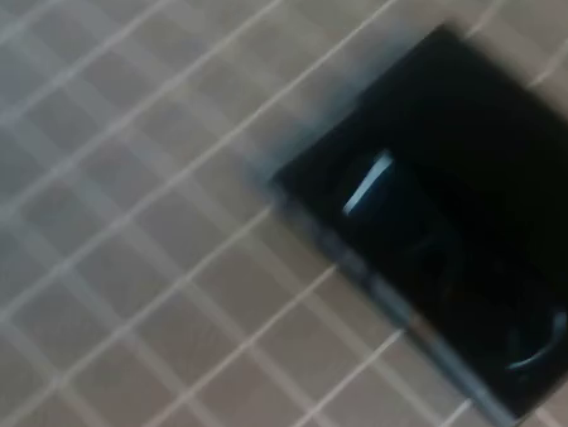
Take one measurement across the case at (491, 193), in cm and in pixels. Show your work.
Real size ≈ 13.1 cm
Opposite edges: (380, 307), (566, 117)
Apparent size = √((566 − 380)² + (307 − 117)²) = 266 px
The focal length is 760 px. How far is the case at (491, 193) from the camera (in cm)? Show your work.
Depth = focal length × real size / apparent size = 760 × 13.1 / 266 = 37.4 cm
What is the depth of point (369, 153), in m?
0.371
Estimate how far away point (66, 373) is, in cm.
36.8
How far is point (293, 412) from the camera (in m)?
0.363
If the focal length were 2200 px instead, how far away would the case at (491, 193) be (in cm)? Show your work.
Depth = focal length × real size / apparent size = 2200 × 13.1 / 266 = 108.3 cm
